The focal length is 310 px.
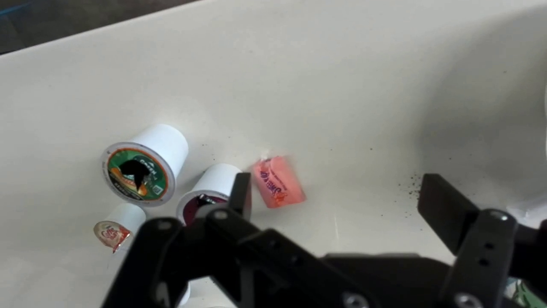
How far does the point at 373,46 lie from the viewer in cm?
19.4

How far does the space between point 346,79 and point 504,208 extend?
0.162 m

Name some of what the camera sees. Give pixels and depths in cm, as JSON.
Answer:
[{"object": "pink packet", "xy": [279, 182], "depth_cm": 24.1}, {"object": "small creamer cup", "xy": [117, 227], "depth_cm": 25.1}]

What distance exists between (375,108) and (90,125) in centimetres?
21.3

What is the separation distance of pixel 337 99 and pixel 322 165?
0.053 metres

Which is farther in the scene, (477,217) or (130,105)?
(130,105)

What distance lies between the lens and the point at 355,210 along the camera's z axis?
0.842 ft

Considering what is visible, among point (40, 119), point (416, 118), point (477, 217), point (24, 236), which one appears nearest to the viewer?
point (477, 217)

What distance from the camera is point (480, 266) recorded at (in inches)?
3.21

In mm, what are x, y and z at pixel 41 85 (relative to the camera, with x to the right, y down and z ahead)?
(-171, -51, 229)

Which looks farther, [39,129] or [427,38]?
[39,129]

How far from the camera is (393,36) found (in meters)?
0.190

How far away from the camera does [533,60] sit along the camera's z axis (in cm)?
18.9

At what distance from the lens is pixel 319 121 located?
0.221 metres

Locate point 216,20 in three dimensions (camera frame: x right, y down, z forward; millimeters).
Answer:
(-37, -84, 195)

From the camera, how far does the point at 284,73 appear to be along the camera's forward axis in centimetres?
20.7

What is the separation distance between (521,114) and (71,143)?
1.077ft

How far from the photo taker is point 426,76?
0.655ft
